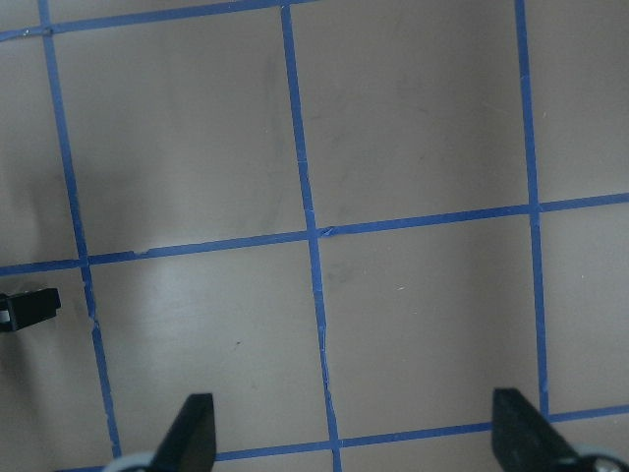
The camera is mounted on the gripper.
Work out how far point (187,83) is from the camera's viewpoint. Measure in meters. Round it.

0.46 meters

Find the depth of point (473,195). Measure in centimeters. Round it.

48 centimeters

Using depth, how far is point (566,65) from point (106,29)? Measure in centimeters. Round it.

47 centimeters

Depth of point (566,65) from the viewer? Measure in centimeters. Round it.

46 centimeters

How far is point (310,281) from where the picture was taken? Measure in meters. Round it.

0.49 meters

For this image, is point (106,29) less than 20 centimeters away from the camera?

no

